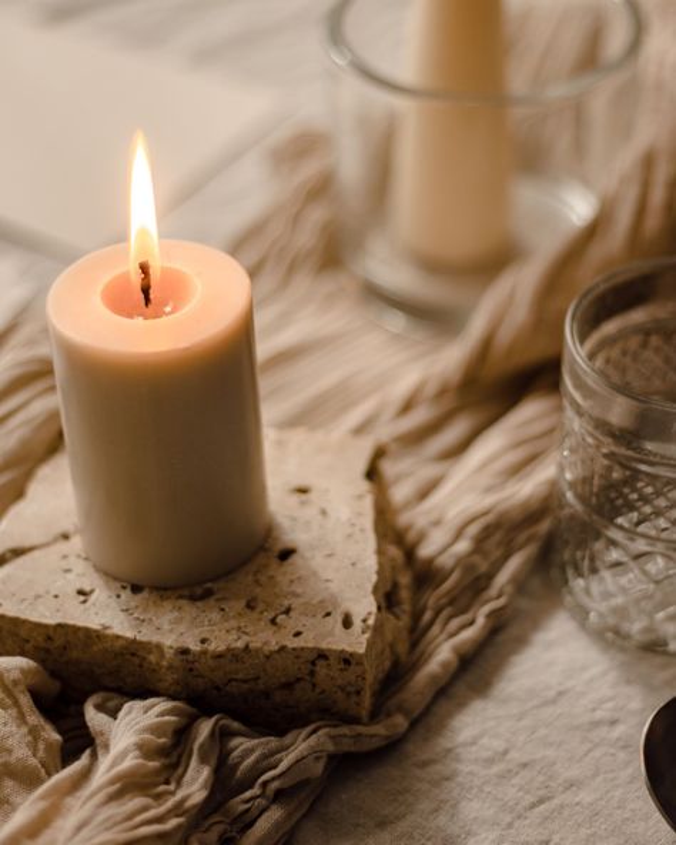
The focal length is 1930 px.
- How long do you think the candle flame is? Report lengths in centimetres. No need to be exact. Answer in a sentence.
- The maximum extent of the candle flame is roughly 4 cm.
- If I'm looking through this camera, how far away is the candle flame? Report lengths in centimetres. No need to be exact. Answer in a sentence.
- The candle flame has a depth from the camera of 45 cm.
